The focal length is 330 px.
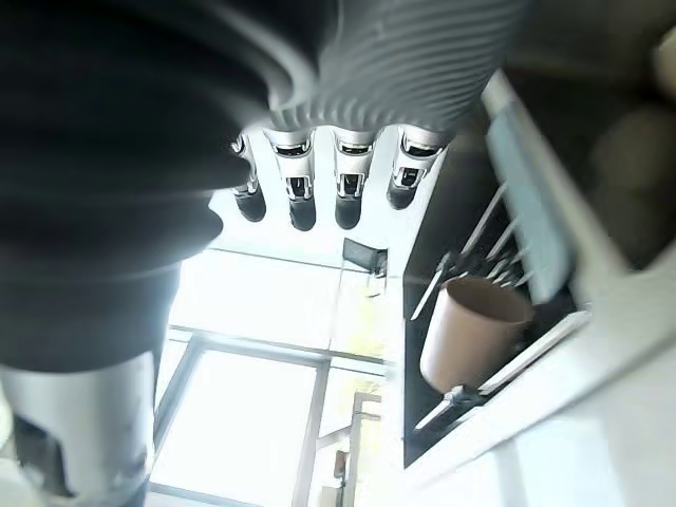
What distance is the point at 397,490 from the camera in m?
0.471

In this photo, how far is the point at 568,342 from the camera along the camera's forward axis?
18.8cm

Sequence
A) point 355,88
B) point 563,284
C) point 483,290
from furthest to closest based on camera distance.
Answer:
point 483,290 → point 563,284 → point 355,88

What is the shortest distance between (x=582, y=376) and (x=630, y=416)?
1.26 inches

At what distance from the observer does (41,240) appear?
43 millimetres

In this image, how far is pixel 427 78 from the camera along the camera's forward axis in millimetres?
69

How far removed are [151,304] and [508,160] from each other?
12.55 inches

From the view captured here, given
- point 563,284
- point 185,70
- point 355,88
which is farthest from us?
point 563,284

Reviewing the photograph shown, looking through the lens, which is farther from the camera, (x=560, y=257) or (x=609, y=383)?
(x=560, y=257)

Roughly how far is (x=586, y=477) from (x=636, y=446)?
3.6cm

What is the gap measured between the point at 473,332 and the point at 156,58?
36.0cm

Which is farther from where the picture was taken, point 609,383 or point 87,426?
point 609,383

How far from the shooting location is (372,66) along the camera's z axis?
0.214 ft

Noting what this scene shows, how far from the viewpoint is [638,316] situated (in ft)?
0.482

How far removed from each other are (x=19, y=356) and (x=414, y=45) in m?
0.082

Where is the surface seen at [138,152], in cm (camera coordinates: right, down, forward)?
(-2.6, -1.7, 4.7)

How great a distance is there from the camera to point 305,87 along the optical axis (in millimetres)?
64

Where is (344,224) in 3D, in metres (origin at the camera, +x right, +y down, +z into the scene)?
(0.011, -0.025, 0.174)

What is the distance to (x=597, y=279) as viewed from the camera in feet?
0.591

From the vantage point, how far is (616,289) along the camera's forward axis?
0.527ft

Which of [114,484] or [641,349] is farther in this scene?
[641,349]

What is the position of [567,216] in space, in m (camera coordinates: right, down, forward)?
(0.160, -0.036, 0.217)

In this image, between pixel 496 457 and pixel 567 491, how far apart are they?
2.94 inches
